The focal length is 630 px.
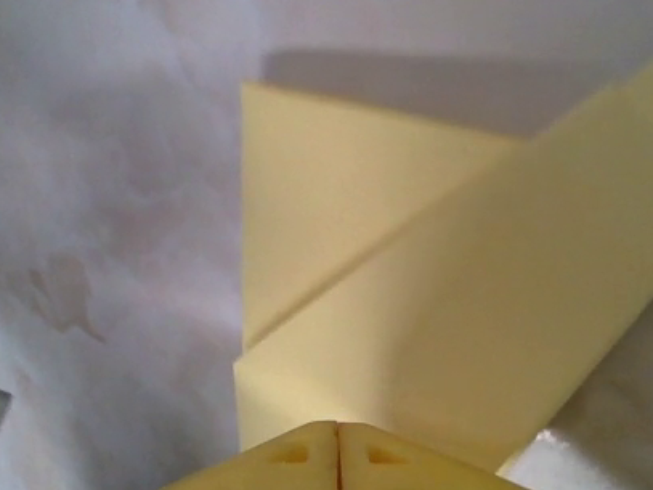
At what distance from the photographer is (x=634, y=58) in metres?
0.077

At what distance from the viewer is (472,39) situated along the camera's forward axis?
0.090 meters

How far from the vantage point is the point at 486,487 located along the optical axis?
0.072 metres

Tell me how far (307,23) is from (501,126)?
0.041 m

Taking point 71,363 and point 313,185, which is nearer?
point 313,185

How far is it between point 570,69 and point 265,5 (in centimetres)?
5.8

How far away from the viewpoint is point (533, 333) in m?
0.092

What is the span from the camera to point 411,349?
0.106 m

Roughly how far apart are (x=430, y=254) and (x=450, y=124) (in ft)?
0.067

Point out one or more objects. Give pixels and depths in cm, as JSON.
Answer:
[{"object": "paper", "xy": [461, 291], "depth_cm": 9.8}]

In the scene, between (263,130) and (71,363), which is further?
(71,363)

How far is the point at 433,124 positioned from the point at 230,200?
0.053 meters

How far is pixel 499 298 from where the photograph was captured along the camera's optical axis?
9.4cm

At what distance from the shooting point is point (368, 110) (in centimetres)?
10.4

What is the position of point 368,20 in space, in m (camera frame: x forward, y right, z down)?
(0.101, 0.007, -0.036)

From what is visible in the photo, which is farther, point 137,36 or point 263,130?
point 137,36

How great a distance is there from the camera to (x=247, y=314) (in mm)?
137

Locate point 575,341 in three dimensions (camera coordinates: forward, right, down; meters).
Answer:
(0.088, 0.035, 0.013)
